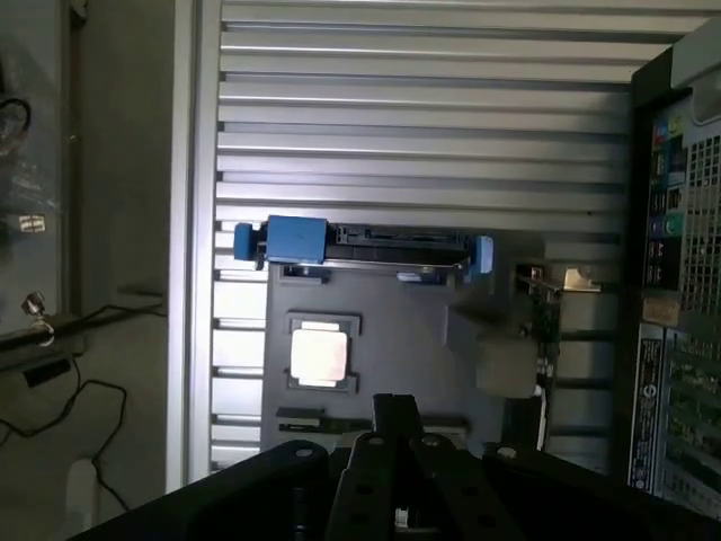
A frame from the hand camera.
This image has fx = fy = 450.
Depth of the ram at (321, 425) from the viewer?
Roughly 13.8 inches.
How far off is the card at (530, 326) from whoever took this picture?
Roughly 12.0 inches.
Along the viewing direction, how far away is the drive at (372, 239)?
Roughly 7.9 inches.
As seen in the photo, which lies farther from the camera: the table at (428, 113) or the case at (677, 282)?
The table.
Depth estimate for the tray at (393, 326), please.
Roughly 13.8 inches.
The CPU at (319, 354) — depth?
Roughly 13.3 inches.
What's the camera's distance to point (685, 347)?
Roughly 12.5 inches.
How far away from the viewer does point (608, 241) sit?
Roughly 13.8 inches.
